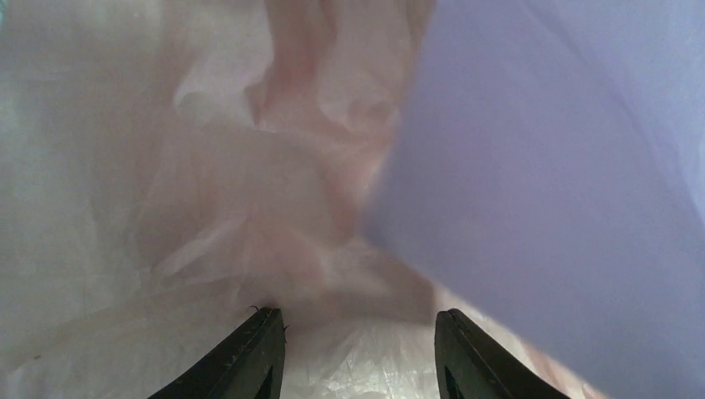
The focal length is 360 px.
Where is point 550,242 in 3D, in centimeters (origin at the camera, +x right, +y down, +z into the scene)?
(6.9, 1.5, 12.6)

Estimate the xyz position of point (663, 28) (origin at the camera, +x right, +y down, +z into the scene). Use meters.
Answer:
(0.119, -0.065, 0.137)

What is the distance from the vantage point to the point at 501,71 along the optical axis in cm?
11.7

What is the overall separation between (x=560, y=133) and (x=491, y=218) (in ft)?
0.133

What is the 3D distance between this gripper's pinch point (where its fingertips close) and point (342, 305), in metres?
0.010

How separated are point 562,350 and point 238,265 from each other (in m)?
0.115

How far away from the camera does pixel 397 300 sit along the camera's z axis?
108 mm

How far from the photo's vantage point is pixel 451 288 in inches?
4.48

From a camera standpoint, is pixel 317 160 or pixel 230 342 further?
pixel 317 160

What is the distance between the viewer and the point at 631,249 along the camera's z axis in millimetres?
137

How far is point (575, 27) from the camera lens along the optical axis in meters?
0.123

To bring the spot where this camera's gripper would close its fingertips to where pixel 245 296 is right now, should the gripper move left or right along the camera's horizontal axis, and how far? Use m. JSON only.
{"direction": "left", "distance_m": 0.031}

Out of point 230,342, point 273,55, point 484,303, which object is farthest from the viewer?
point 484,303

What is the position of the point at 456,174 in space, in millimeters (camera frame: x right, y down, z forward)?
(32, -7, 114)

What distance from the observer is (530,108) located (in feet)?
0.398

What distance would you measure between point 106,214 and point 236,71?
48mm

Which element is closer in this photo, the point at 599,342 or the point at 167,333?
the point at 167,333

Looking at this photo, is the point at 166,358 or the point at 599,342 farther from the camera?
the point at 599,342

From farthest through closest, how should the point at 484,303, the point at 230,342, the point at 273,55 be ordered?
the point at 484,303
the point at 273,55
the point at 230,342

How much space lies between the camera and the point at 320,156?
9.8 centimetres

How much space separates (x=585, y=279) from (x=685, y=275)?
2.03 inches

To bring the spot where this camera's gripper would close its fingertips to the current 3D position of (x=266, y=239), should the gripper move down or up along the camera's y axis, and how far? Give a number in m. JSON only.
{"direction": "up", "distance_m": 0.023}

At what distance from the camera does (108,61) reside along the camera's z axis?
89 mm

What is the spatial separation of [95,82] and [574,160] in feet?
0.490

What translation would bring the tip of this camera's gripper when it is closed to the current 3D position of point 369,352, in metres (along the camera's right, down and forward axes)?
(0.003, 0.011, 0.011)

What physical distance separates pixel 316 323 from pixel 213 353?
38mm

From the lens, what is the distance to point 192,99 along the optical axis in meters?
0.091
